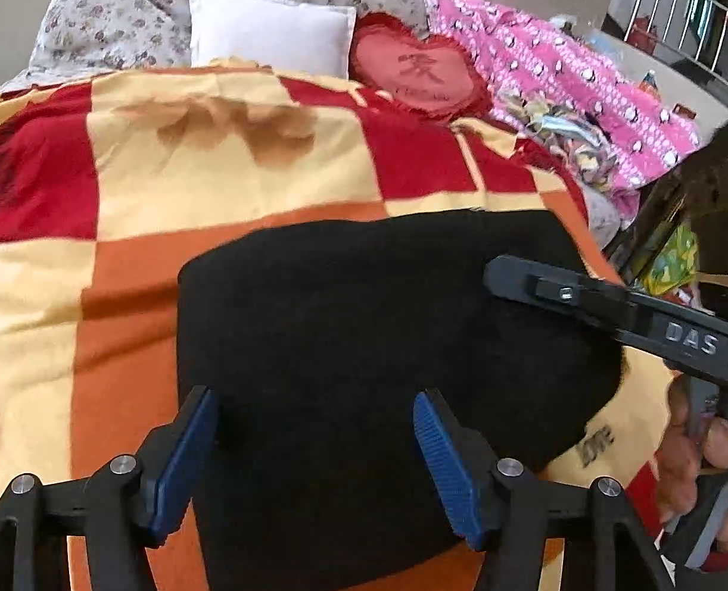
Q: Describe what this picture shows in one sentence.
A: A black piece of fabric lies on a checked red, orange and cream blanket on a bed, with gripper jaws in front of it and cushions behind.
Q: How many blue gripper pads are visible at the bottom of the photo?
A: Two blue pads
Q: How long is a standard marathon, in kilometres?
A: About 42.2 kilometres
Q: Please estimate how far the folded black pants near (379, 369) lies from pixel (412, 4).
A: 115.2 cm
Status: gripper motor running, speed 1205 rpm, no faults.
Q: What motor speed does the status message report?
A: 1205 rpm
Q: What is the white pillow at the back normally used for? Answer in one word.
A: Sleeping
